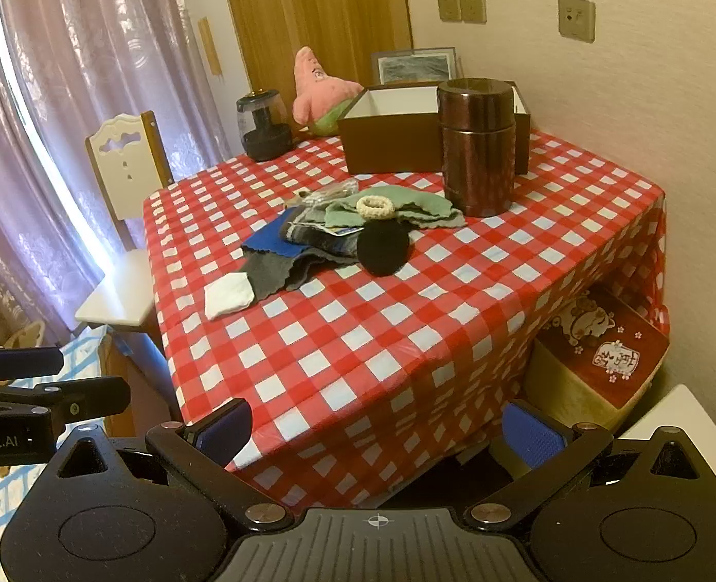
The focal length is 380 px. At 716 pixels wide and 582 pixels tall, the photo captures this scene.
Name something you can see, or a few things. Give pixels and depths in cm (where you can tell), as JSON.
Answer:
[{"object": "cream hair ring", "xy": [374, 206]}, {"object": "white folded cloth", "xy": [229, 293], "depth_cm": 50.2}, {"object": "red printed box", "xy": [604, 350], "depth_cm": 59.8}, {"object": "green cloth", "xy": [405, 208], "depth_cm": 54.1}, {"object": "brown metal canister", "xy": [475, 143], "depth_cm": 47.5}, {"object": "open brown box", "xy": [395, 128], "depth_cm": 63.0}]

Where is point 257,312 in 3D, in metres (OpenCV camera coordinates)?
(-0.128, 0.027, 0.481)

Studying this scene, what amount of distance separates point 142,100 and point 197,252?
50.25 inches

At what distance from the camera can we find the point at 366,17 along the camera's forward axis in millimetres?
878

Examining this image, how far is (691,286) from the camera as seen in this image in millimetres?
558

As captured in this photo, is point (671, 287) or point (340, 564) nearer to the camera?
point (340, 564)

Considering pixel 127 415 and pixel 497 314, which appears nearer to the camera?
pixel 497 314

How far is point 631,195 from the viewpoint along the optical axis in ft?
1.758

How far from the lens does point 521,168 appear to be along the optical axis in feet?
2.043

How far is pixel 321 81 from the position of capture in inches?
33.09

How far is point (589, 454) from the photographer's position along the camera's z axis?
69mm

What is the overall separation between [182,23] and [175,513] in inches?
72.31

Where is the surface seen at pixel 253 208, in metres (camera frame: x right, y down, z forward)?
(-0.197, -0.155, 0.696)

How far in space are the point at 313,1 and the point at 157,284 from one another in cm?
79.4

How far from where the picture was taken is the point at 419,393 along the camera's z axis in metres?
0.405

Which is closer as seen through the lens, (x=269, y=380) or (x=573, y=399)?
(x=269, y=380)

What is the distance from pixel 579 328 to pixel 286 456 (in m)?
0.579

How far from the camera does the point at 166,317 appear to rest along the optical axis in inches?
19.96
